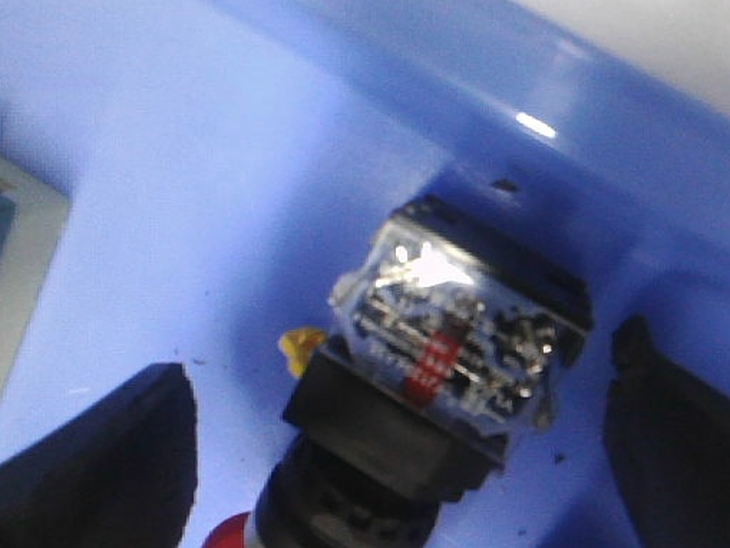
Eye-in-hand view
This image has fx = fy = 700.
farther target (point 346,224, point 432,95) ... Point 346,224.
point 590,234 camera depth ... 0.12m.
point 346,224 / point 595,270 distance ... 0.05m.
more distant of point 719,509 / point 595,270 ... Point 595,270.
extra camera distance point 73,168 compared to point 486,108 ... 0.05m.
point-to-point distance point 432,95–point 486,108 ... 0.01m.
